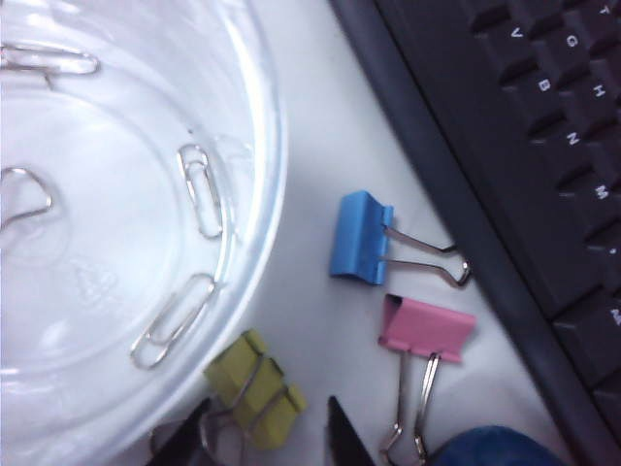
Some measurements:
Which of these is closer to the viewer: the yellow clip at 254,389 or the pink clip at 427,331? It's the yellow clip.
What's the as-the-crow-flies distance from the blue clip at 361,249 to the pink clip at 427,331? Around 3.2 cm.
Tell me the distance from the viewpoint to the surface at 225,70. Roughly 13.5 cm from the viewpoint.
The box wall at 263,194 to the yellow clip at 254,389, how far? About 5.4 cm, straight-line.
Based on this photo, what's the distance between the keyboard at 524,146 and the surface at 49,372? Close to 14.5 cm.
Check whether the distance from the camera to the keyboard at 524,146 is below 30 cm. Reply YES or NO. YES
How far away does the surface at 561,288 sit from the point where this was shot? The depth is 13.3 cm.
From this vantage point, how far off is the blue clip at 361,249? I'd say 12.8 cm.
